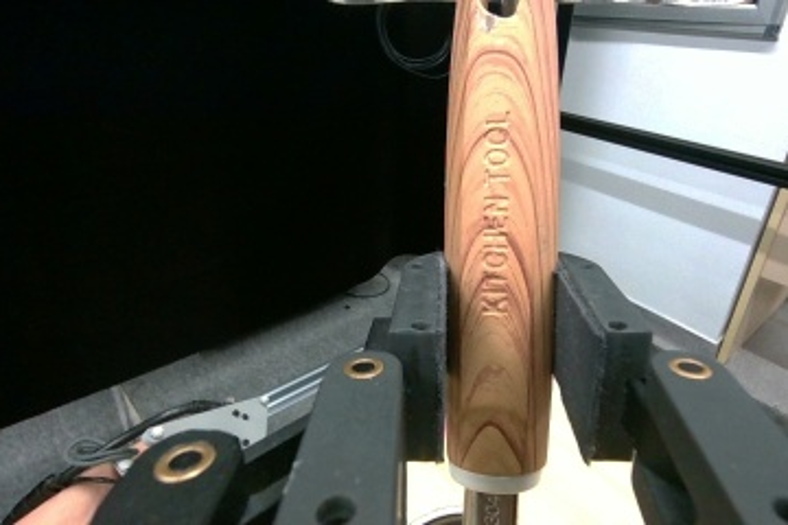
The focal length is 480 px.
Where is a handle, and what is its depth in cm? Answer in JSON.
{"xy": [504, 114], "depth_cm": 9.2}
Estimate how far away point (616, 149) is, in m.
1.47
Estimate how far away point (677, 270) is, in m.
1.44
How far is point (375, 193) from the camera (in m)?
1.54
